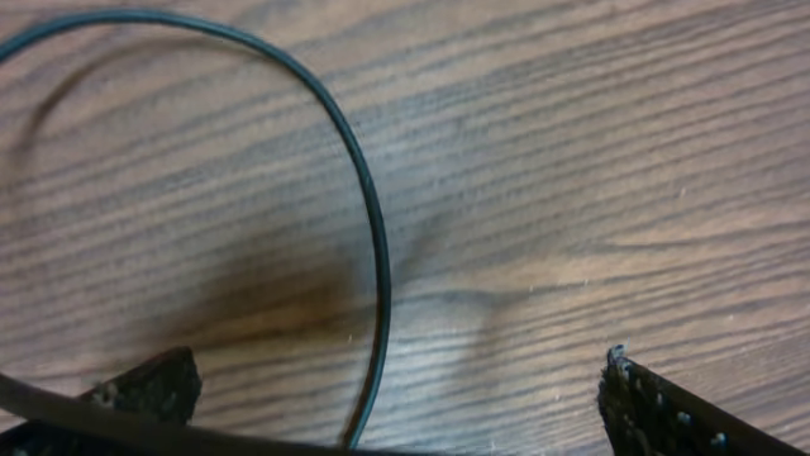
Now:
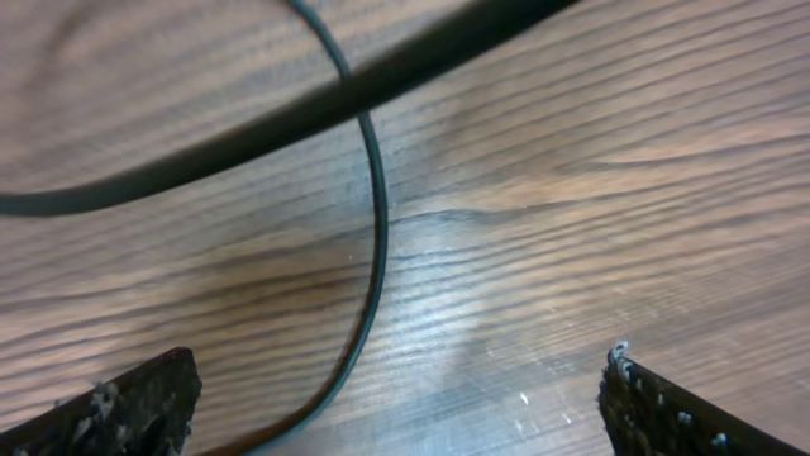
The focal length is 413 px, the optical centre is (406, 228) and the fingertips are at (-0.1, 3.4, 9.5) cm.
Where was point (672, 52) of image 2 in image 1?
[678, 135]
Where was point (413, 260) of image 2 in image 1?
[416, 343]
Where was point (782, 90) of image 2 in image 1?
[784, 176]
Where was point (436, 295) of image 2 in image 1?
[439, 382]
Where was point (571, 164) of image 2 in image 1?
[579, 244]
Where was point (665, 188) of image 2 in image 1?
[672, 271]
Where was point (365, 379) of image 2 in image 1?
out of view
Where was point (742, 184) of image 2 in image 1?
[749, 269]
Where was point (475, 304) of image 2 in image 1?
[480, 392]
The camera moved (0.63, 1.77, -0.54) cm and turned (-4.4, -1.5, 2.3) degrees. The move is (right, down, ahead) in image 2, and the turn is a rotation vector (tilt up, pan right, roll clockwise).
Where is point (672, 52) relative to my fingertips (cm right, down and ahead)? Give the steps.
Same point in image 1: (678, 135)
Lens distortion: small
Without the rotation = (678, 135) rotated by (4.4, 1.5, -2.3) degrees = (695, 87)
Shift in y = 87 − 52 = 35 px
Pixels from centre = 87 − 228 = -141 px
Depth = (focal length × move down − pixels from centre × move ahead) ÷ shift = (413 × 1.77 − (-141) × (-0.54)) ÷ 35 = (731.01 − 76.14) ÷ 35 = 654.87 ÷ 35 = 18.7 cm
Right of the camera ≈ 12.2 cm
Down from the camera ≈ -8.1 cm
From the fingertips = (right, down, depth) − fingertips = (12.2, -8.1, 18.7) − (-0.1, 3.4, 9.5) = (12.3, -11.5, 9.2) cm
Would closing now pinch that exact spot? no
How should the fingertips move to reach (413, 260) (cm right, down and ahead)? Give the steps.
Same point in image 1: (416, 343)
Lens distortion: small
Without the rotation = (416, 343) rotated by (4.4, 1.5, -2.3) degrees = (430, 309)
Shift in y = 309 − 260 = 49 px
Pixels from centre = 309 − 228 = 81 px
Depth = (focal length × move down − pixels from centre × move ahead) ÷ shift = (413 × 1.77 − 81 × (-0.54)) ÷ 49 = (731.01 − (-43.74)) ÷ 49 = 774.75 ÷ 49 = 15.8 cm
Right of the camera = (x − centre x) × depth ÷ focal length = (413 − 406) × 15.8 ÷ 413 = 0.3 cm
Down from the camera = (y − centre y) × depth ÷ focal length = (260 − 228) × 15.8 ÷ 413 = 1.2 cm
From the fingertips = (right, down, depth) − fingertips = (0.3, 1.2, 15.8) − (-0.1, 3.4, 9.5) = (0.4, -2.2, 6.3) cm
Would closing now pinch that exact spot? no
